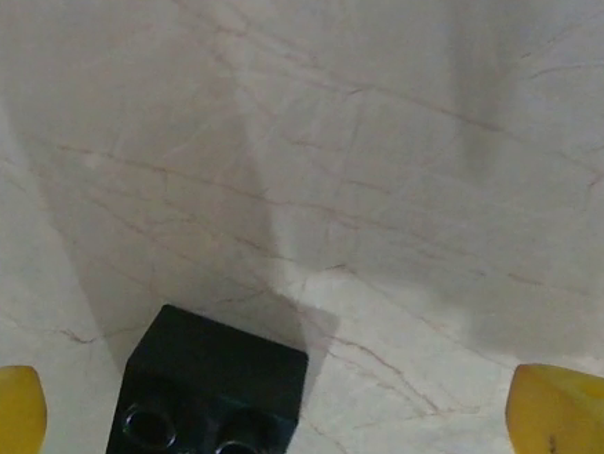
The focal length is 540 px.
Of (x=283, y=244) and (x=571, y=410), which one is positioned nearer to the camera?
(x=571, y=410)

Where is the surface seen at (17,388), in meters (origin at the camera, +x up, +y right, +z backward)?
(-0.025, -0.045, -0.084)

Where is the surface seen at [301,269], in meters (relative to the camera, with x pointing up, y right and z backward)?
(-0.008, 0.000, -0.104)

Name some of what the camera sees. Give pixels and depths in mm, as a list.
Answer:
- single black brick [206, 411]: 94 mm

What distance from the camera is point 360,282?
0.10 metres

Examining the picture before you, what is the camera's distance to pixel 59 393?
12.3cm

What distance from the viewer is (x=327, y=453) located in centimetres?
12.0

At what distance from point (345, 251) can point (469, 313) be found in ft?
0.09

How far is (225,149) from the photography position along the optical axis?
0.10 m

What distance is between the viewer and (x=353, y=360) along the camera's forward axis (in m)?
0.11

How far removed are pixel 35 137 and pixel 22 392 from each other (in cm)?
4.6

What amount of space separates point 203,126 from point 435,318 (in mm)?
56

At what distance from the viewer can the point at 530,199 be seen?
94mm

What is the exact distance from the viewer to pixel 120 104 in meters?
0.10

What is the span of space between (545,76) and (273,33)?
0.04 meters

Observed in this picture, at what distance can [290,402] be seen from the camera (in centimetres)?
9.7
